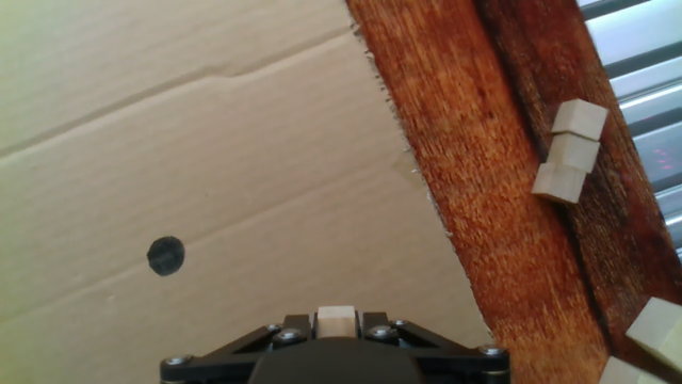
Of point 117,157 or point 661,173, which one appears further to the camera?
point 661,173

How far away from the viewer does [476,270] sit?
29.9 centimetres

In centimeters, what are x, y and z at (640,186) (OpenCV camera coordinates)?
(18.8, -0.1, 30.6)

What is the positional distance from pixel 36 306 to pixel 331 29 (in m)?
0.233

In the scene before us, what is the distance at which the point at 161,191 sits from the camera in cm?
27.8

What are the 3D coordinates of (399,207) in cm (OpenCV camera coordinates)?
(3.3, 1.2, 28.9)

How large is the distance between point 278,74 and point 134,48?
83mm

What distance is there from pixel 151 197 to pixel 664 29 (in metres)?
0.333

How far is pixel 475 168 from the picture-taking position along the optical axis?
0.299 metres

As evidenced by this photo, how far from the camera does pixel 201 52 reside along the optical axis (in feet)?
0.916

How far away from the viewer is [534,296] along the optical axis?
0.991 feet

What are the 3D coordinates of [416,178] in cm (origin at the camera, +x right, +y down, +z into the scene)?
(4.3, -0.5, 29.0)

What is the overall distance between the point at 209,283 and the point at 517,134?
20.7cm

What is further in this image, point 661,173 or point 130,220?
point 661,173

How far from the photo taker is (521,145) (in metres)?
0.301

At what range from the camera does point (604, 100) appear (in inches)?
11.97

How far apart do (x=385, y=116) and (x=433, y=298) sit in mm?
113

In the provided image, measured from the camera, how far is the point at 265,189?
0.282m

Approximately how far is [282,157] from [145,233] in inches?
3.54

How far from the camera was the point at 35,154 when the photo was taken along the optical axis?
0.274 meters

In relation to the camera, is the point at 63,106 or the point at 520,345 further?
the point at 520,345
